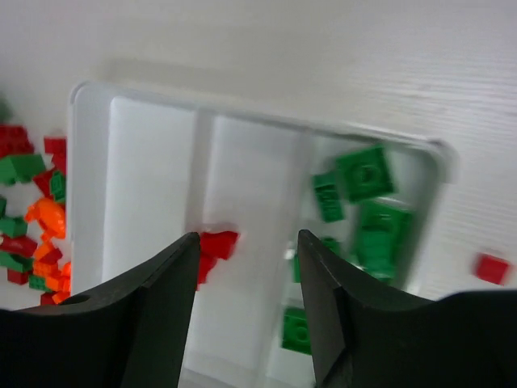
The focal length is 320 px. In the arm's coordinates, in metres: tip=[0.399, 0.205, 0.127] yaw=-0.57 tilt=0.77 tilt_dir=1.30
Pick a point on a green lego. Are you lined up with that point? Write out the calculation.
Green lego: pixel (363, 170)
Going straight down, the gripper lands at: (289, 202)
Offset right in the picture ≈ 0.052 m
Offset up in the picture ≈ 0.026 m
Picture right, in the arm's axes = (cos(yaw), sin(yaw)) = (cos(-0.57), sin(-0.57)) = (0.842, -0.540)
Picture up, in the arm's axes = (-sin(yaw), cos(yaw)) = (0.540, 0.842)
Move = offset right * picture right + offset up * picture up = 0.052 * (0.842, -0.540) + 0.026 * (0.540, 0.842) = (0.058, -0.006) m
Target = tip + move = (0.399, 0.205) + (0.058, -0.006) = (0.457, 0.199) m
Distance to move = sqrt(0.058^2 + (-0.006)^2) = 0.058 m
Lined up (within 0.02 m)? 0.058 >= 0.02, so no
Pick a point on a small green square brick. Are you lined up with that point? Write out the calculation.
Small green square brick: pixel (17, 263)
Going straight down, the gripper lands at: (289, 202)
Offset right in the picture ≈ -0.292 m
Offset up in the picture ≈ -0.075 m
Picture right, in the arm's axes = (cos(yaw), sin(yaw)) = (cos(-0.57), sin(-0.57)) = (0.842, -0.540)
Picture up, in the arm's axes = (-sin(yaw), cos(yaw)) = (0.540, 0.842)
Move = offset right * picture right + offset up * picture up = -0.292 * (0.842, -0.540) + (-0.075) * (0.540, 0.842) = (-0.286, 0.095) m
Target = tip + move = (0.399, 0.205) + (-0.286, 0.095) = (0.113, 0.300) m
Distance to move = sqrt((-0.286)^2 + 0.095^2) = 0.301 m
Lined up (within 0.02 m)? 0.301 >= 0.02, so no
